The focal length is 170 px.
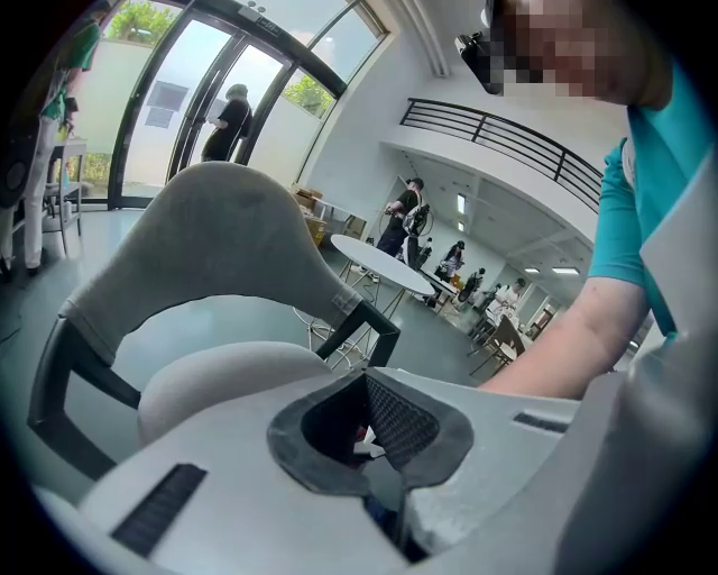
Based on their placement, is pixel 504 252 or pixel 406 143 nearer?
pixel 406 143

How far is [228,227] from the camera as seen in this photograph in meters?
0.273

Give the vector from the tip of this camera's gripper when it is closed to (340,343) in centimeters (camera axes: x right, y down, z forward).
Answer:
(-6.1, 10.2, 32.8)

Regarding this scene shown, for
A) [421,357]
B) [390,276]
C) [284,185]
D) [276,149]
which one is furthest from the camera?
[284,185]

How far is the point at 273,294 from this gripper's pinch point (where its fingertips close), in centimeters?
33.4

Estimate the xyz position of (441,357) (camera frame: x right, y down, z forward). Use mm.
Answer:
(884, 793, 1666)

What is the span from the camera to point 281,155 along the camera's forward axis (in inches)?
78.56

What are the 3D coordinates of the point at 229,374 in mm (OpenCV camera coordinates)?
(-250, 171, 255)

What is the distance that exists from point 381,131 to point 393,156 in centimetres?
66.8

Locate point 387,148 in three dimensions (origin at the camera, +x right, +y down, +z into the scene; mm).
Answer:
(553, -2772, 2883)

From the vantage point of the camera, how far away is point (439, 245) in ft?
16.857

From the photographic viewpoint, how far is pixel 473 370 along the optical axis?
5.691 feet

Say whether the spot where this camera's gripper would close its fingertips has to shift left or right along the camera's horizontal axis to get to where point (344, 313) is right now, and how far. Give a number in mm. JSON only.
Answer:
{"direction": "left", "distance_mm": 43}

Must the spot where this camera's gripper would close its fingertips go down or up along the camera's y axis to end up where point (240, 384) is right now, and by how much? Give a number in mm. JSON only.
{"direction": "down", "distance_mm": 135}

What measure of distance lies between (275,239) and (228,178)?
15.9 centimetres

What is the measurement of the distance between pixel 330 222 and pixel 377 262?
2.607 metres

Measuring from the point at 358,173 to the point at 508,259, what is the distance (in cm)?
477.4

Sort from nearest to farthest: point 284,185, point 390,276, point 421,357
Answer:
point 390,276, point 421,357, point 284,185

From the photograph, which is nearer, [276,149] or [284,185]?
[276,149]

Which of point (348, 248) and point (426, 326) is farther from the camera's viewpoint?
point (426, 326)

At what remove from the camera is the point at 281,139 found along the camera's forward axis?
184.6cm

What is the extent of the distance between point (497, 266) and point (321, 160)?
529.5 centimetres

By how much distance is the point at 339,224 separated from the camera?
3129 millimetres

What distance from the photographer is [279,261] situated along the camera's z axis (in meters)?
0.349

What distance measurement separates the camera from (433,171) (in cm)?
333.0

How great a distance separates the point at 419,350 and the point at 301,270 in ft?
5.211

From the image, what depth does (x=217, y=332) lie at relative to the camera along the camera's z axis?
0.732 meters
